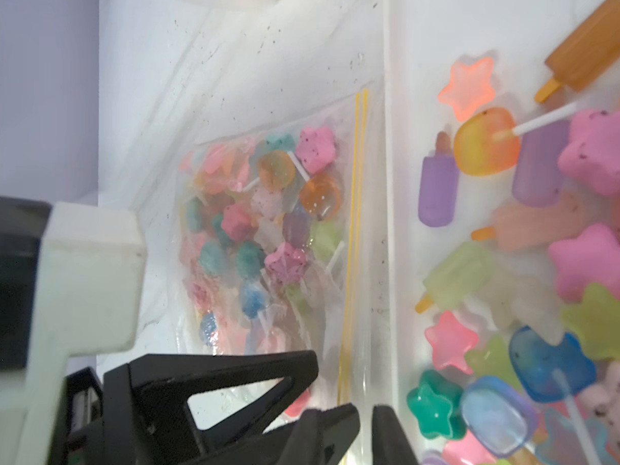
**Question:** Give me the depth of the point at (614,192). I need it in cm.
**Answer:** Somewhere near 8.7 centimeters.

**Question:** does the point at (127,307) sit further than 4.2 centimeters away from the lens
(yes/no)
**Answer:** Yes.

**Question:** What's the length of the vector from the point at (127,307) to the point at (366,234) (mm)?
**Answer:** They're about 112 millimeters apart.

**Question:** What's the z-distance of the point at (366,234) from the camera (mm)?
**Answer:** Approximately 171 millimeters.

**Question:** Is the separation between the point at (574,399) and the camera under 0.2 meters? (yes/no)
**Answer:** Yes.

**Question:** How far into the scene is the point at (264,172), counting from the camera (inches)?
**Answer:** It's roughly 8.8 inches from the lens.

